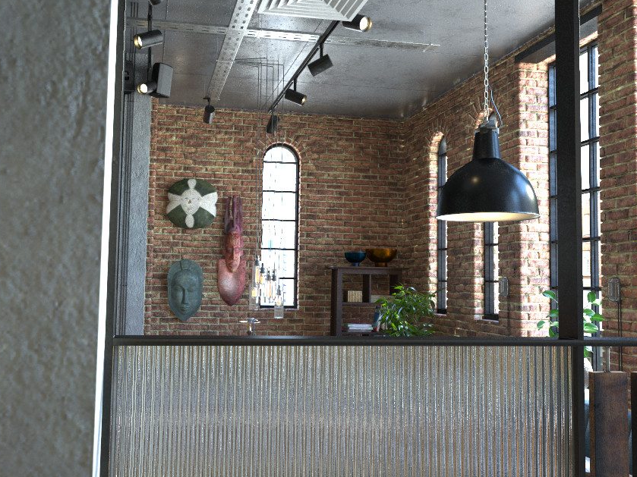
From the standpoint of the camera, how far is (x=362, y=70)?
5.78 metres

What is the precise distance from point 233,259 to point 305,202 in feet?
3.33

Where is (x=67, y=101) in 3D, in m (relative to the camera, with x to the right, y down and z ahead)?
(-0.30, -0.16, 0.78)

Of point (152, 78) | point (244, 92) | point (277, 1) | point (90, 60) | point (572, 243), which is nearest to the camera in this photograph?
point (90, 60)

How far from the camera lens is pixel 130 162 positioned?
5.22 metres

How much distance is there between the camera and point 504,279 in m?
5.23

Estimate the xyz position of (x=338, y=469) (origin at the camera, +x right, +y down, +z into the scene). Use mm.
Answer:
(29, 338, 987)

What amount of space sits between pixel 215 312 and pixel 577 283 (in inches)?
235

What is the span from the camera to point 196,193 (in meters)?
6.71

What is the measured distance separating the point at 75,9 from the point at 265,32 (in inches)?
153

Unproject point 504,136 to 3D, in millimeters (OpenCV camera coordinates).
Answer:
(1451, -799, 5376)

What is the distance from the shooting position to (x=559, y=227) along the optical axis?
3.73 feet

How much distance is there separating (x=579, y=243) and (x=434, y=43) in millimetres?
3945

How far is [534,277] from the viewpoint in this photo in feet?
16.8

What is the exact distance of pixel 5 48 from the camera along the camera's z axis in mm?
770

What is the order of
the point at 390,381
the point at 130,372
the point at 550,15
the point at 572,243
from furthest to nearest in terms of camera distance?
1. the point at 550,15
2. the point at 572,243
3. the point at 390,381
4. the point at 130,372

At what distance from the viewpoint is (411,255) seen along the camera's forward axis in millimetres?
7143

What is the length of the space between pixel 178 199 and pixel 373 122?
2300 mm

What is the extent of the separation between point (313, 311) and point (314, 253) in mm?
609

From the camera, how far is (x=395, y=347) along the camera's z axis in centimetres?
102

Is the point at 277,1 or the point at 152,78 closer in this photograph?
the point at 277,1

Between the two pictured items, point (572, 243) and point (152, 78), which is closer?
point (572, 243)
